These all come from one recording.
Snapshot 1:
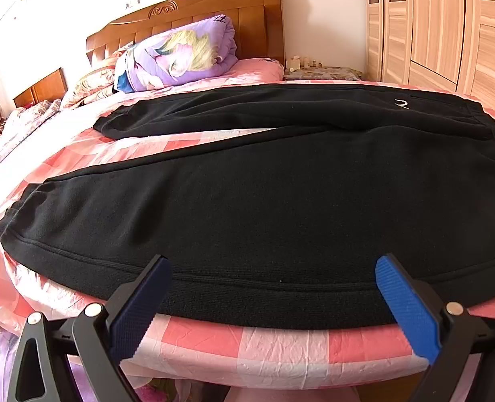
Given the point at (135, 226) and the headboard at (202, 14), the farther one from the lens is the headboard at (202, 14).
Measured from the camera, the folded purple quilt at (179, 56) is 1076 millimeters away.
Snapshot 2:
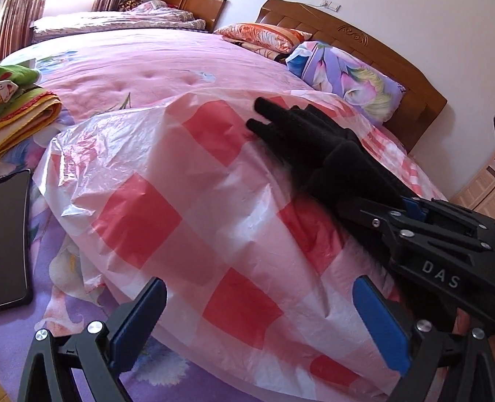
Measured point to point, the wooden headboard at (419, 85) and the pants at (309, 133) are 1774 millimeters apart.
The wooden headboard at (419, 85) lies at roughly 1156 millimeters from the camera.
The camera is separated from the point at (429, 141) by 1338 millimeters.
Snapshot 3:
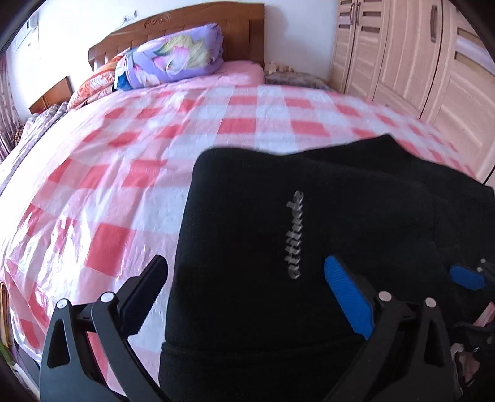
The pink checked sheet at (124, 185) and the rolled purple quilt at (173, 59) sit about 985 millimeters from each other.
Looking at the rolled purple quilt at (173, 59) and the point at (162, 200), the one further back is the rolled purple quilt at (173, 59).
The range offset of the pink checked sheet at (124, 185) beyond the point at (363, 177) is 56 millimeters.
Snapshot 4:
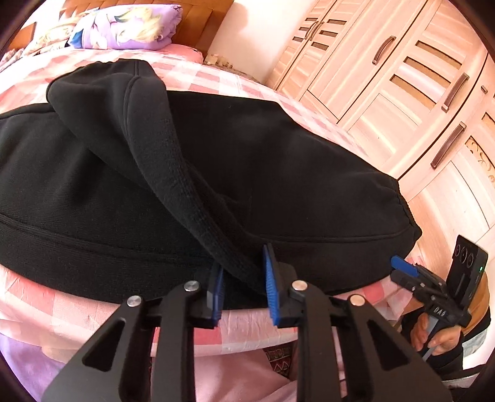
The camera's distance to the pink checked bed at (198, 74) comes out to 344 millimeters.
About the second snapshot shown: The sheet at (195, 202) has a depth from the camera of 171 millimeters.
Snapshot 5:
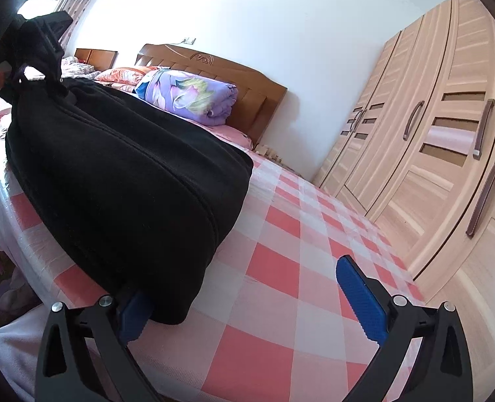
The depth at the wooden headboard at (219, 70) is 1593 millimeters.
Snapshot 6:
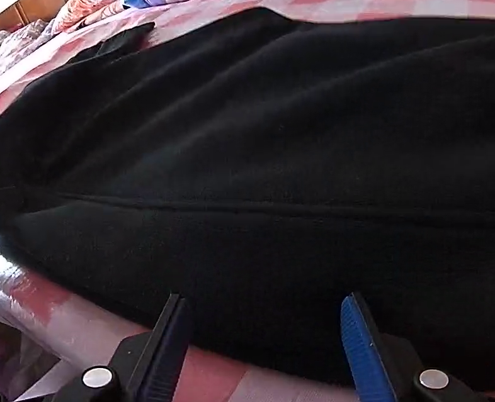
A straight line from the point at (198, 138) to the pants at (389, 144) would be 110 millimeters long.
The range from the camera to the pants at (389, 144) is 165 millimeters.
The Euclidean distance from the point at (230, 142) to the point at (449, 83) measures 119 millimeters.
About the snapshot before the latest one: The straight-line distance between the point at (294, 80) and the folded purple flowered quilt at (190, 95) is 1010 millimeters.
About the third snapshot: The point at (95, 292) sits 126 millimeters from the camera.
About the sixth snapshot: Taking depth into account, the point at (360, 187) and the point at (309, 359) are 69 millimeters apart.
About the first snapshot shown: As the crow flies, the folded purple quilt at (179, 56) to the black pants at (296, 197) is 1167 millimeters.
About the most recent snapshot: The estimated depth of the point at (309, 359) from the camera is 124 millimeters.
